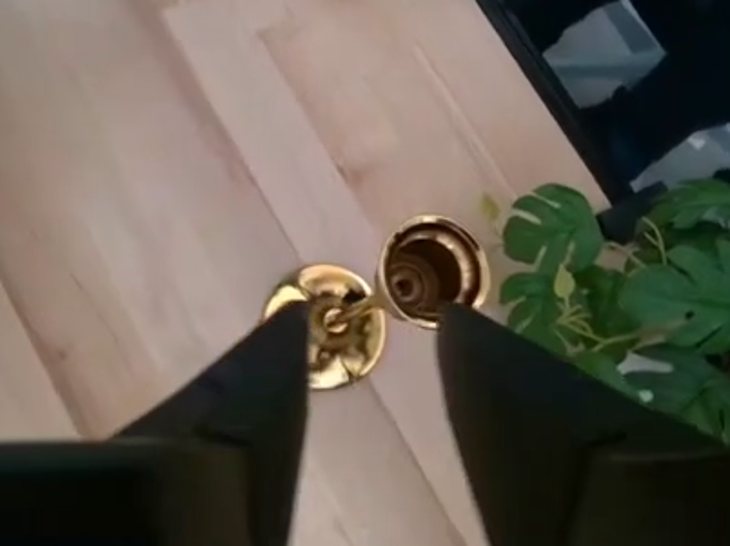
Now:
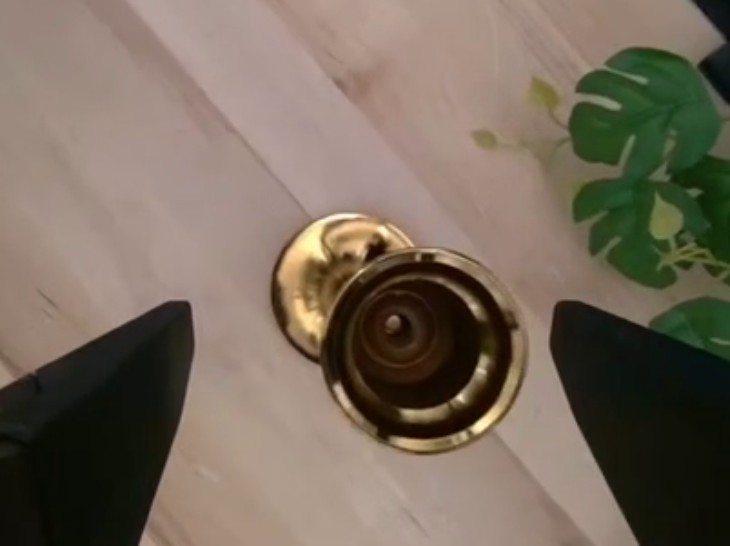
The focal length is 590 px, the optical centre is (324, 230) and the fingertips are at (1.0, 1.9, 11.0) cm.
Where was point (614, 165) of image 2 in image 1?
[531, 264]
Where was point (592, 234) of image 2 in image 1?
[511, 315]
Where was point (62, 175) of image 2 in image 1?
[116, 191]
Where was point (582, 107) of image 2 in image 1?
[514, 220]
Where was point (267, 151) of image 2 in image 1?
[279, 207]
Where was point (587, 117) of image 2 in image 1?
[517, 227]
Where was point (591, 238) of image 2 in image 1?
[510, 318]
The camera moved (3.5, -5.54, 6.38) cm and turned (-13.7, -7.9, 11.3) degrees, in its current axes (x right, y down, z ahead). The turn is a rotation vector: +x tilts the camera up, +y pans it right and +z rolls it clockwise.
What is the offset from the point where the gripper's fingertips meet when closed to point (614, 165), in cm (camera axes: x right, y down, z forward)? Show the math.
Match in image 1: (531, 264)
Lens distortion: small
Corrected for the turn = (531, 264) rotated by (13.7, 7.9, -11.3) degrees = (622, 66)
Parallax in y = 66 - 165 = -99 px
Pixels from centre = 66 - 230 = -164 px
Depth = (focal length * move down - pixels from centre * move ahead) / parallax = (590 * (-5.54) - (-164) * 6.38) / (-99) = (-3268.6 - (-1046.32)) / (-99) = -2222.28 / (-99) = 22.4 cm
Right of the camera = (x - centre x) * depth / focal length = (614 - 324) * 22.4 / 590 = 11.0 cm
Down from the camera = (y - centre y) * depth / focal length = (165 - 230) * 22.4 / 590 = -2.5 cm
Offset = (right, down, depth) - fingertips = (11.0, -2.5, 22.4) - (1.0, 1.9, 11.0) = (10.0, -4.4, 11.4) cm
Between the fingers? no
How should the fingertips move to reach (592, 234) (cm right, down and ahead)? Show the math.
Match in image 1: (511, 315)
Lens distortion: small
Corrected for the turn = (511, 315) rotated by (13.7, 7.9, -11.3) degrees = (605, 126)
Parallax in y = 126 - 234 = -108 px
Pixels from centre = 126 - 230 = -104 px
Depth = (focal length * move down - pixels from centre * move ahead) / parallax = (590 * (-5.54) - (-104) * 6.38) / (-108) = (-3268.6 - (-663.52)) / (-108) = -2605.08 / (-108) = 24.1 cm
Right of the camera = (x - centre x) * depth / focal length = (592 - 324) * 24.1 / 590 = 10.9 cm
Down from the camera = (y - centre y) * depth / focal length = (234 - 230) * 24.1 / 590 = 0.2 cm
Offset = (right, down, depth) - fingertips = (10.9, 0.2, 24.1) - (1.0, 1.9, 11.0) = (9.9, -1.7, 13.1) cm
Between the fingers? no
